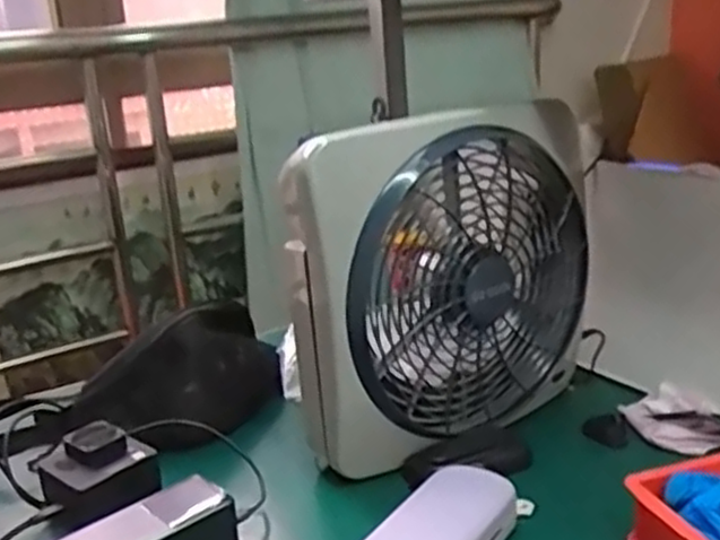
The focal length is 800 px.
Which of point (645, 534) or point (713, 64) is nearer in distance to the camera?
point (645, 534)

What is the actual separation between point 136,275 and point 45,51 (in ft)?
1.76

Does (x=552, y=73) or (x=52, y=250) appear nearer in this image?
(x=52, y=250)

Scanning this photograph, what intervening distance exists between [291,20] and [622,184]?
122.7 centimetres

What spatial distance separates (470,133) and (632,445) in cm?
31.8

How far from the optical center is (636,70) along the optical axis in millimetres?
2374

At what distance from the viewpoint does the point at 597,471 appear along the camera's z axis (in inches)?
27.54

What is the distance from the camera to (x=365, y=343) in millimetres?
664

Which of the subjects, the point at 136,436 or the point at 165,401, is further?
the point at 165,401

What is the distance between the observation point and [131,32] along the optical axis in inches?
70.89

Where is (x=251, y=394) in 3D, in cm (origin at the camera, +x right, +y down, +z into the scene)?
(-11.6, 13.3, 84.3)

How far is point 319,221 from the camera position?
61.6 cm

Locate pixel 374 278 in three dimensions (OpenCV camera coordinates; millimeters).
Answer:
(12, 7, 641)

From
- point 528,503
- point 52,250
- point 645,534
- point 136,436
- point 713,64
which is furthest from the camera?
point 713,64

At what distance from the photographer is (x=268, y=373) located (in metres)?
0.86

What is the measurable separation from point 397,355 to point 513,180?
184 millimetres

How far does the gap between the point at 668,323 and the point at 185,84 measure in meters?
1.35

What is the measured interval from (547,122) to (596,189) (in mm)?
102

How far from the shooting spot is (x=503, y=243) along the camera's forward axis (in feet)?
2.30

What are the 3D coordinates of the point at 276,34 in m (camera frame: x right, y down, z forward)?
(-0.192, -0.538, 1.838)

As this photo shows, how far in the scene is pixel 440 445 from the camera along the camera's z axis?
0.69 m

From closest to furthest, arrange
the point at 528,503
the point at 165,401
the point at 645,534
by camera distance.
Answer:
the point at 645,534
the point at 528,503
the point at 165,401

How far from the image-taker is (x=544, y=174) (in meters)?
0.73
